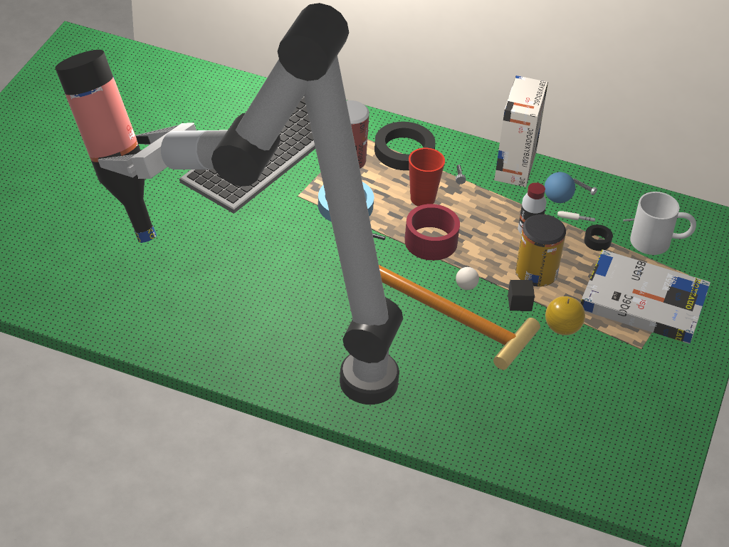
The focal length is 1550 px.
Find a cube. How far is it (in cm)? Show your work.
Location: (521, 295)
Edges: (521, 280), (521, 310)
Size in pixels = 310 - 280 = 30 px
Real size: about 5.2 cm
Depth = focal length * real size / size in pixels = 1550 * 5.2 / 30 = 268.7 cm
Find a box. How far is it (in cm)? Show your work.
Location: (520, 130)
Edges: (511, 183), (529, 78)
Size in pixels = sqrt((529 - 511)^2 + (183 - 78)^2) = 107 px
Real size: about 19.6 cm
Depth = focal length * real size / size in pixels = 1550 * 19.6 / 107 = 283.9 cm
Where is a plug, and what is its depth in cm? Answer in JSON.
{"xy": [574, 216], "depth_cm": 281.1}
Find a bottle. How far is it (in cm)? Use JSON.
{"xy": [532, 203], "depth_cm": 272.5}
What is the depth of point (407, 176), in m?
2.878
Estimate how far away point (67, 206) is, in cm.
277.6
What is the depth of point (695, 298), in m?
2.652
